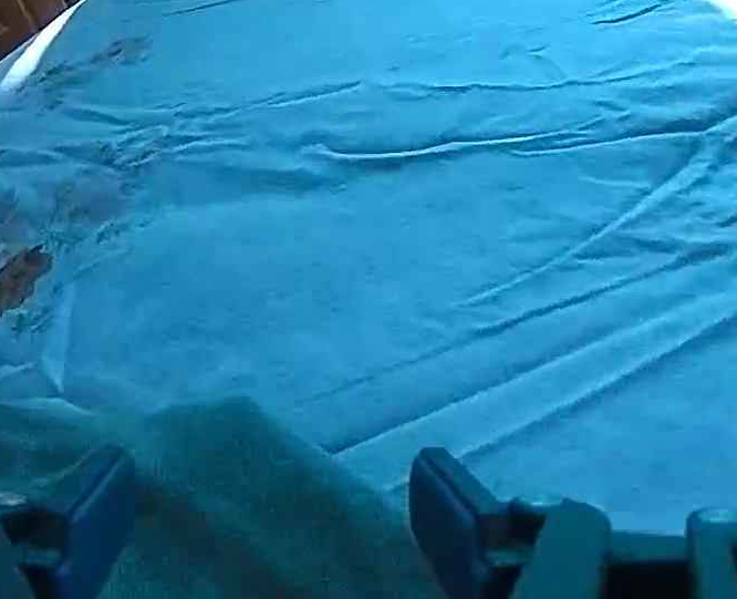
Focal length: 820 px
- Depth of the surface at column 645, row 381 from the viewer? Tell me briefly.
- About 9.7 inches.
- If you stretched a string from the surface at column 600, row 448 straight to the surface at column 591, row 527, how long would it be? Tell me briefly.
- Somewhere around 5.6 inches.
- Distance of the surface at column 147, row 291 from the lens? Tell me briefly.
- Its depth is about 14.5 inches.
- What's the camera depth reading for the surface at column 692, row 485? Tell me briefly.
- 8.3 inches from the camera.
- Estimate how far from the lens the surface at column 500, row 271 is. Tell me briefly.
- 12.1 inches.
